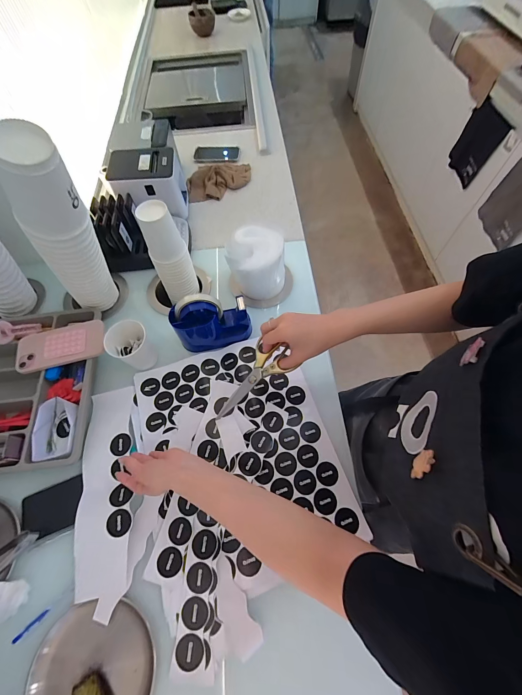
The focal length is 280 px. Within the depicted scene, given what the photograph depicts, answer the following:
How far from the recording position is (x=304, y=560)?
30.0 centimetres

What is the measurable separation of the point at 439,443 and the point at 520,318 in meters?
0.128

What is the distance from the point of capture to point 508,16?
1.059 metres

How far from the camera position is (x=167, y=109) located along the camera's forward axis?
1.044 metres

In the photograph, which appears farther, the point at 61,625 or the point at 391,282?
the point at 391,282

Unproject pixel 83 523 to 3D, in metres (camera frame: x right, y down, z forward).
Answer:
(-0.280, 0.278, 0.449)

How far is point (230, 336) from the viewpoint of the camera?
0.589 m

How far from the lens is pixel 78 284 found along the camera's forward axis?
1.705 feet

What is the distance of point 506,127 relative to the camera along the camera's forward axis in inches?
40.59

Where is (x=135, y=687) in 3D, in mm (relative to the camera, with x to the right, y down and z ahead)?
(-168, 456, 381)

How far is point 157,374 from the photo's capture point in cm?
57.9

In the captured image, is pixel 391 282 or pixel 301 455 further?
pixel 391 282

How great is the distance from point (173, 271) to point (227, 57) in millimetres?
1121

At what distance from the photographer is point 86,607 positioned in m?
0.410

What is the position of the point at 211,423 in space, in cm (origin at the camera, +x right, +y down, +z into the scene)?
(-9.1, 13.9, 52.5)

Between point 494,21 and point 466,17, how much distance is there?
158 millimetres

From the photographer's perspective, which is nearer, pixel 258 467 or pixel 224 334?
pixel 258 467

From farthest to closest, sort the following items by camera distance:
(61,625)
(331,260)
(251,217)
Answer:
(331,260), (251,217), (61,625)

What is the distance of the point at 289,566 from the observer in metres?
0.303

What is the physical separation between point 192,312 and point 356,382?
1013 mm

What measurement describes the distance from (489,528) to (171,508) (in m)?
0.429

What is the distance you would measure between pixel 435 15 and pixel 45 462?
2082mm

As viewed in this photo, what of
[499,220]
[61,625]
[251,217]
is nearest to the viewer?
[61,625]
